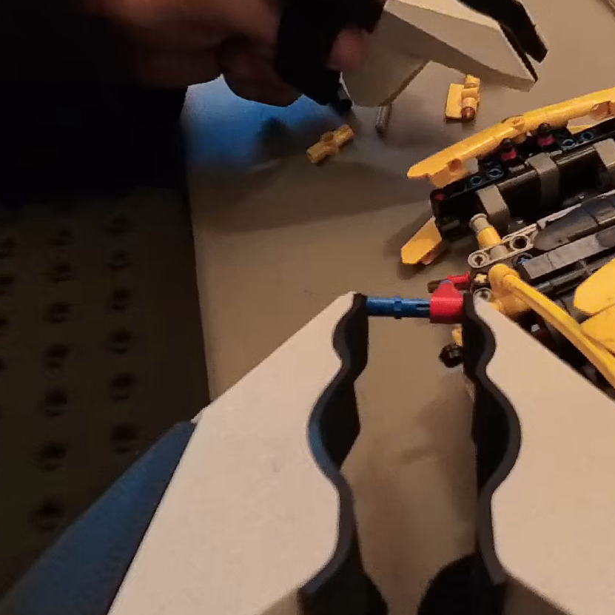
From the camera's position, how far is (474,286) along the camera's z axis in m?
0.204

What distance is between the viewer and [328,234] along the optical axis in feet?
0.901

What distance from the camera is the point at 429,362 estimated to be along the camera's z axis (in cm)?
22.0

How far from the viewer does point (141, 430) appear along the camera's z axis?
22.2 centimetres

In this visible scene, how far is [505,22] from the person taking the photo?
0.239 m

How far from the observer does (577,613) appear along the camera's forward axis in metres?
0.058

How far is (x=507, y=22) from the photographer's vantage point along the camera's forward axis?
23.8 centimetres

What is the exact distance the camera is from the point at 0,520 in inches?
8.31
